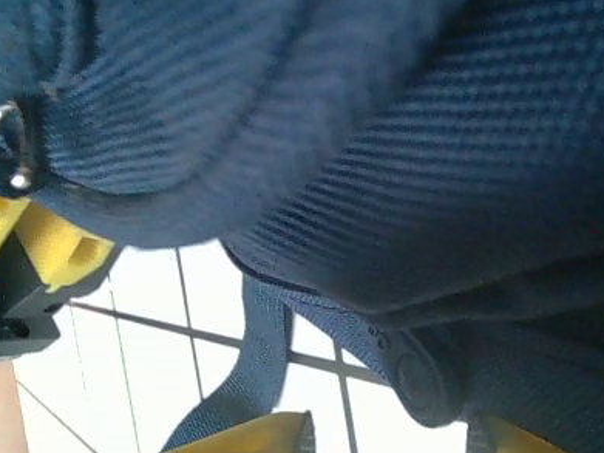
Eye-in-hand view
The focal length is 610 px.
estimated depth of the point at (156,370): 28.5cm.
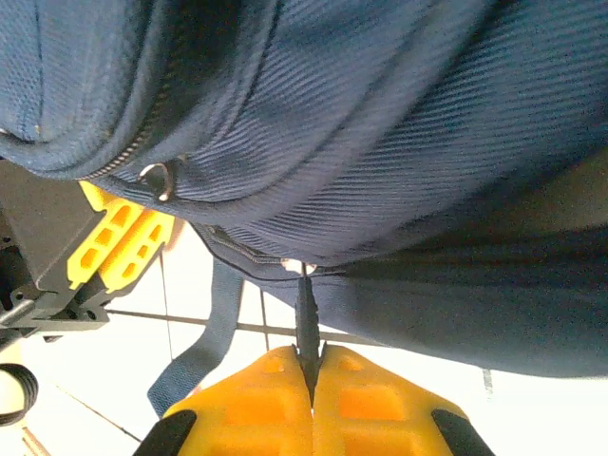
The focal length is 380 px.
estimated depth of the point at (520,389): 10.5cm.
